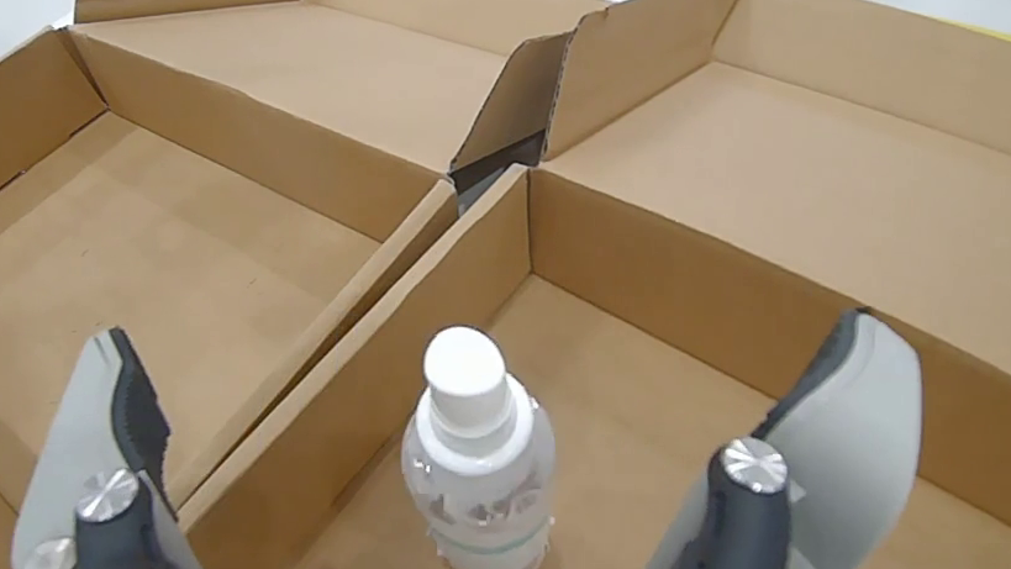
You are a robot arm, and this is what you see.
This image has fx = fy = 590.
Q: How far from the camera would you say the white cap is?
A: 10.9 cm.
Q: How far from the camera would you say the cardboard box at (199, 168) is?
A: 36.5 cm.
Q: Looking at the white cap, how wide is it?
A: 1.5 cm.
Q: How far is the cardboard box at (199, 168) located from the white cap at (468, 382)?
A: 31.6 cm.
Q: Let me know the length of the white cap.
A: 2.3 cm.
